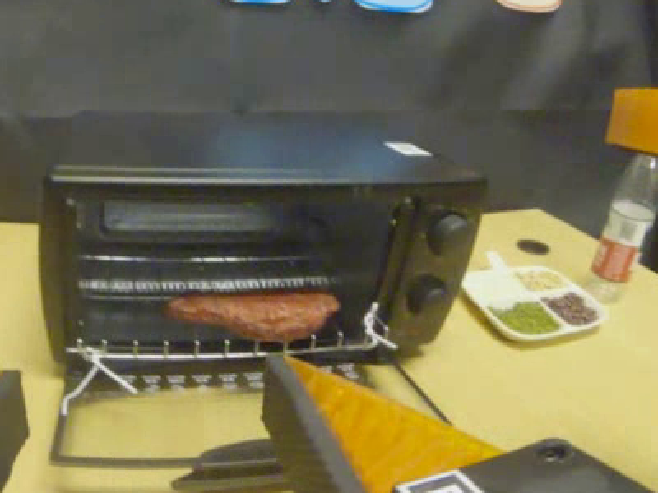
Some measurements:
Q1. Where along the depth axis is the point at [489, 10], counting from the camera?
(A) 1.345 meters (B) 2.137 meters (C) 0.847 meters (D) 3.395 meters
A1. C

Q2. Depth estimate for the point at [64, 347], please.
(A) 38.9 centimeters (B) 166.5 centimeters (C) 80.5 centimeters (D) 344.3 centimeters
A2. A

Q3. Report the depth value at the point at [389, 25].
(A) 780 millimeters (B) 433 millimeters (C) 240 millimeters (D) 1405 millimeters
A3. A

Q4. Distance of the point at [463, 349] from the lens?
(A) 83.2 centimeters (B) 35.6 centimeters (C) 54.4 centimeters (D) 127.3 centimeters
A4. C

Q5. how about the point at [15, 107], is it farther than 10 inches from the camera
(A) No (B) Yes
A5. B

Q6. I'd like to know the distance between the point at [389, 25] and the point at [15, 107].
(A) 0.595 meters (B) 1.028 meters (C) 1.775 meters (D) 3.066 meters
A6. A

